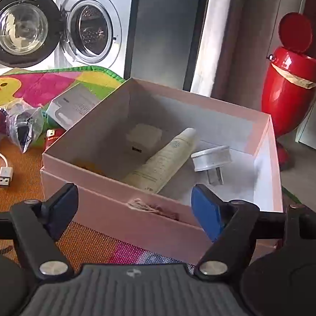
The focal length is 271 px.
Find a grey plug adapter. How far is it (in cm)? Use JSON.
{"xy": [209, 161], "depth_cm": 28.6}
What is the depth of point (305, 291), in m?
0.042
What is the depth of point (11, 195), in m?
0.252
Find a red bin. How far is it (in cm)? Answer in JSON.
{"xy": [291, 76], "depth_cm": 95.1}
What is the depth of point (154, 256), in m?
0.212
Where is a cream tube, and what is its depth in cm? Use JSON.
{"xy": [162, 159], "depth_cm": 29.7}
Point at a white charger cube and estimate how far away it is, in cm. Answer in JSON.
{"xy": [142, 137], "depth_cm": 32.9}
